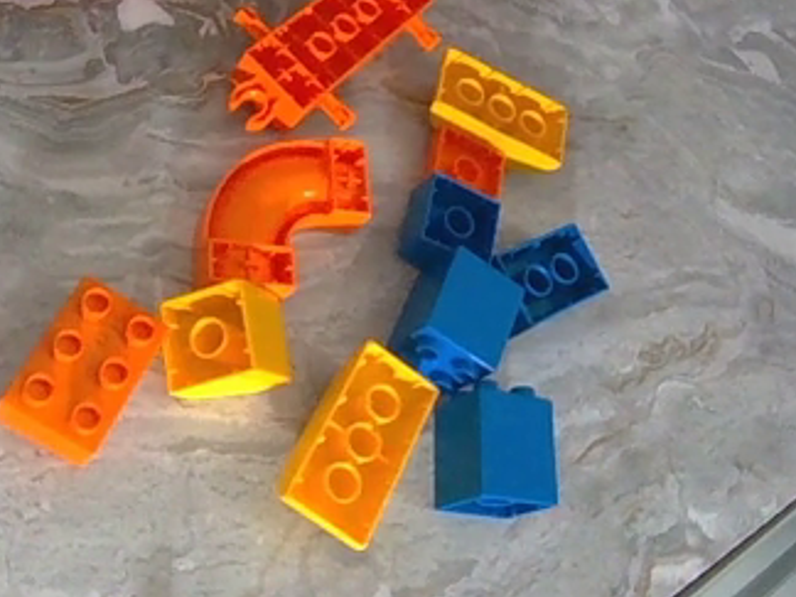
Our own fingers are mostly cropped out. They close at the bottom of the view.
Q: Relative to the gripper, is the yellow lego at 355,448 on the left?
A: Yes.
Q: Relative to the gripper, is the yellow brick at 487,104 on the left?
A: No.
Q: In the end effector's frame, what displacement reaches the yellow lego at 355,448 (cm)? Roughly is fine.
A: 1 centimetre to the left, 14 centimetres down, 19 centimetres forward.
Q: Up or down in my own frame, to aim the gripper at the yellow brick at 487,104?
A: Down.
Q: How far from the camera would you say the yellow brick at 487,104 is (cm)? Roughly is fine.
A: 41 centimetres.
